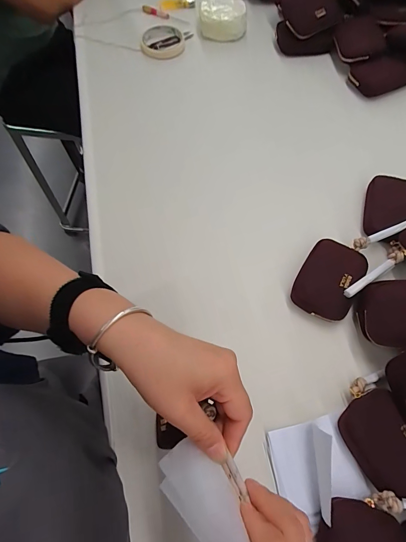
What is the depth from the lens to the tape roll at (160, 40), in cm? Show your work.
Edge pixels: (140, 43), (185, 43)
Real span across the view ≈ 9.4 cm
Span in pixels = 185 - 140 = 45 px
Focal length ≈ 320 px
Distance from the camera = focal length · real span / span in pixels = 320 · 9.4 / 45 = 66.8 cm
